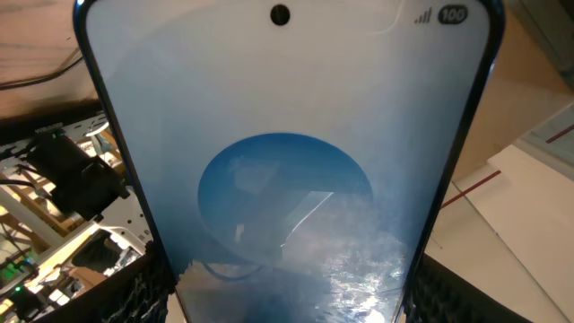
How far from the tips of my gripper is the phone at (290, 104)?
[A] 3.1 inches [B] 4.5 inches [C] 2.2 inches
C

